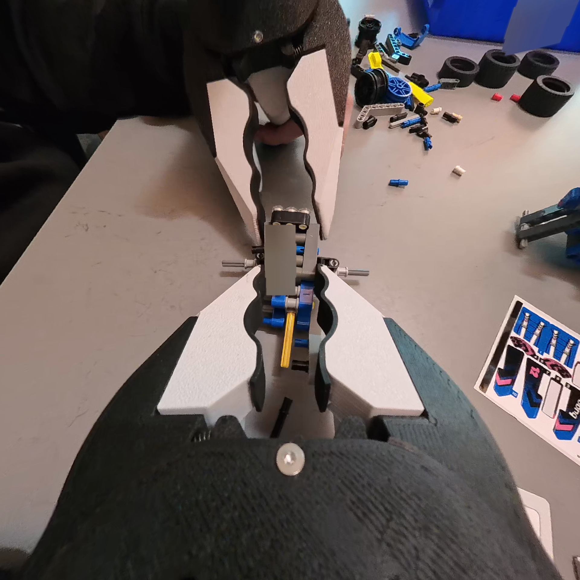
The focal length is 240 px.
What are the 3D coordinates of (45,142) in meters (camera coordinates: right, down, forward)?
(-0.258, -0.155, 0.257)

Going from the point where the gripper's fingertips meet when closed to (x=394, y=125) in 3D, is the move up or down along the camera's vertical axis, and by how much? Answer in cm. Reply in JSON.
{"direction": "up", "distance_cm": 16.3}

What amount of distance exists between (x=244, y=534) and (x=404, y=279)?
18.1 centimetres

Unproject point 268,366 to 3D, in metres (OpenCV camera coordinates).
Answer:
(-0.014, 0.049, 0.155)

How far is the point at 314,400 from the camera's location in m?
0.15

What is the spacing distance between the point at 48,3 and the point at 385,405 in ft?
1.17

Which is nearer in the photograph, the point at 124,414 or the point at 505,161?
the point at 124,414

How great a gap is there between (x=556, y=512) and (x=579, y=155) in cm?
33.8

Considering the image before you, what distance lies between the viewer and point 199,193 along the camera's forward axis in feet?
0.70

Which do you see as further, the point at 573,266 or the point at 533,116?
the point at 533,116

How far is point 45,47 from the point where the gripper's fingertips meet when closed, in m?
0.29

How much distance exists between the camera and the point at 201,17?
13.7cm

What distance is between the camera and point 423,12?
39.8cm

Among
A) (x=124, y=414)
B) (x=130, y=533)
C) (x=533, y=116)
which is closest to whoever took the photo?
(x=130, y=533)

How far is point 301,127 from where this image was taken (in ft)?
0.51

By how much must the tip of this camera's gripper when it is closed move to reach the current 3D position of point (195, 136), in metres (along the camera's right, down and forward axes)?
(-0.094, -0.140, 0.091)

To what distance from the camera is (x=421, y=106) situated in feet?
0.89

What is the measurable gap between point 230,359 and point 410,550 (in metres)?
0.06

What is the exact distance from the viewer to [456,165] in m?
0.24

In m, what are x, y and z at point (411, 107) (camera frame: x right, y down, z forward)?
(0.138, -0.208, 0.277)

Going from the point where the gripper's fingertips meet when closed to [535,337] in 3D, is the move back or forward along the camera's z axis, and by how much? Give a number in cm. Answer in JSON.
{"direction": "forward", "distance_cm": 1.9}

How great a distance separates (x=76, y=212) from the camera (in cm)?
19.8

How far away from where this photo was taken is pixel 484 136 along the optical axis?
0.27 meters

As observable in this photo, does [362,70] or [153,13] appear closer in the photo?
[153,13]

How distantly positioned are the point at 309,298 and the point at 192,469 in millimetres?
102

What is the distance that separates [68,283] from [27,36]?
8.58 inches

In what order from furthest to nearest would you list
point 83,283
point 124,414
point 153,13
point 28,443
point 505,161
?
1. point 505,161
2. point 153,13
3. point 83,283
4. point 28,443
5. point 124,414
